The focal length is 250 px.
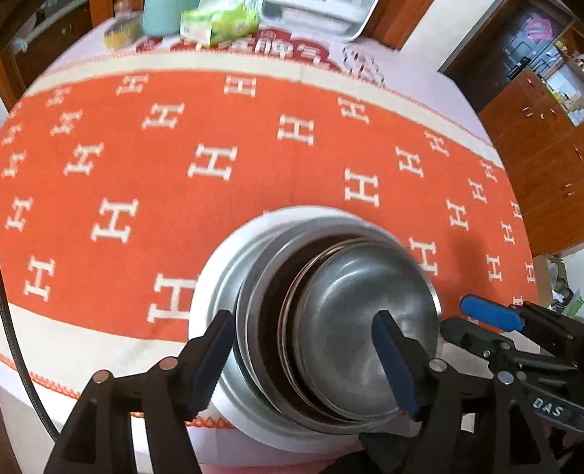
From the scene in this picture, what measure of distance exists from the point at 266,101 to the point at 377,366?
33.2cm

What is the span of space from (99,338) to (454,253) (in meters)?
0.422

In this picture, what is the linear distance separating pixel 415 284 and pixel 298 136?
0.226 m

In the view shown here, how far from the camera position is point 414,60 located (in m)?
0.564

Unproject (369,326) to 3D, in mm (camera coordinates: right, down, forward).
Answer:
(48, 55, 141)

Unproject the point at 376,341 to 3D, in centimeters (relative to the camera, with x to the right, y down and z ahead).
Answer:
(4.0, 4.9, 10.5)

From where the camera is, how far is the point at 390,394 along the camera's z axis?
4.91 inches

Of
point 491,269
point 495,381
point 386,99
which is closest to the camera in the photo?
point 495,381

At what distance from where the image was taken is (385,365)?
0.092 metres

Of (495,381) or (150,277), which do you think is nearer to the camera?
(495,381)

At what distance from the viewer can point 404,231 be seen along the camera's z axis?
0.281 meters

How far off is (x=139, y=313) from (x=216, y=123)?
0.228m

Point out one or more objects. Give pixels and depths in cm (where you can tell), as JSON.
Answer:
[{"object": "packet", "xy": [220, 24]}, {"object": "desk", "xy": [51, 335]}, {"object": "white plate", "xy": [205, 300], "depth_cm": 18.3}, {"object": "cabinets", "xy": [558, 137]}, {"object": "cloth", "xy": [179, 170], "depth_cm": 24.1}, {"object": "cup", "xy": [164, 7]}]

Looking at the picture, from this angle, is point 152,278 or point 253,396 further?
point 152,278

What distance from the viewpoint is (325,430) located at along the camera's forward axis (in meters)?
0.127

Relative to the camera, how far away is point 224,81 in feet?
1.015

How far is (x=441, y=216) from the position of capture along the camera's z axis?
0.311 m

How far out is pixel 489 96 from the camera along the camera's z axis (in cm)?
177.0
